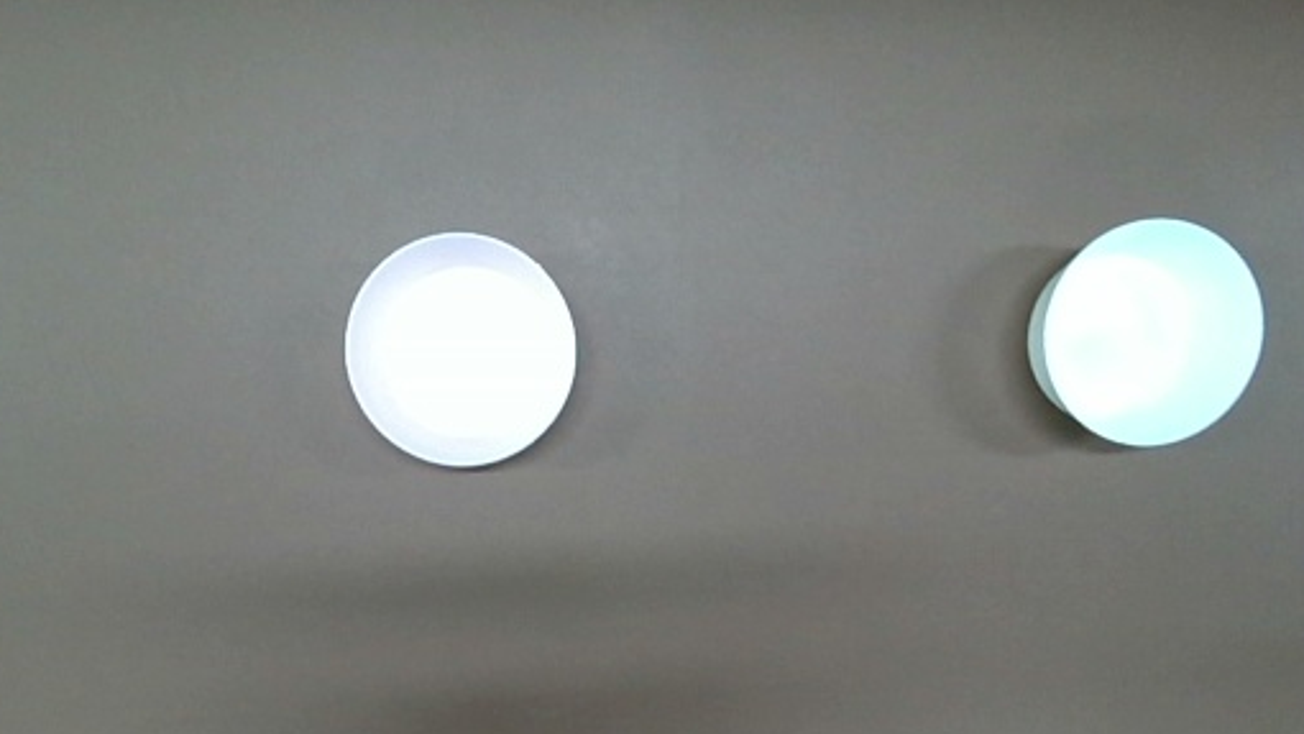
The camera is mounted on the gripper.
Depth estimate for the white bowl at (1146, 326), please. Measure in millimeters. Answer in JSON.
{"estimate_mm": 536}

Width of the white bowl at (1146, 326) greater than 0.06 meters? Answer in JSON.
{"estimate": true}

